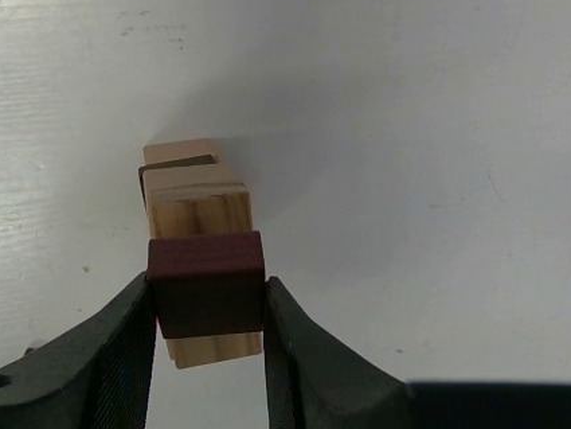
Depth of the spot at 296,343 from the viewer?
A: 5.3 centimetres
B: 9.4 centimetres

B

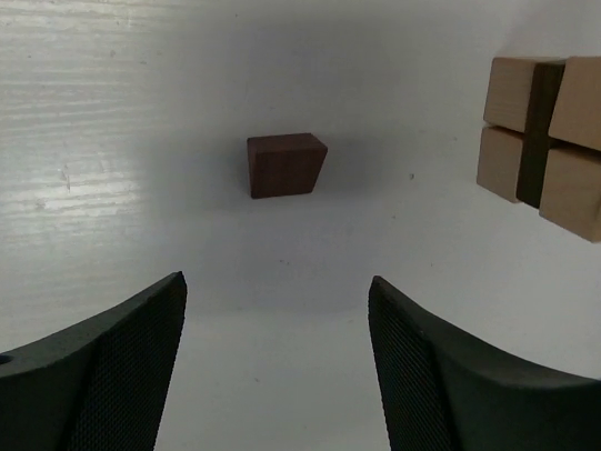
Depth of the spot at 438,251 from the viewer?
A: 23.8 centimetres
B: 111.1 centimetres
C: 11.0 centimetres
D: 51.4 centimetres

A

